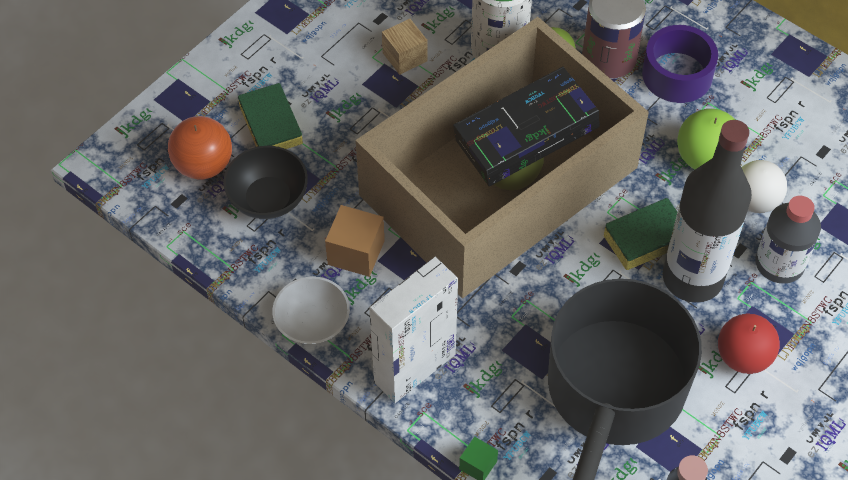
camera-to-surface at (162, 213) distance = 1.92 metres
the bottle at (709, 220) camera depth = 1.69 metres
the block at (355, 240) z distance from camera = 1.83 metres
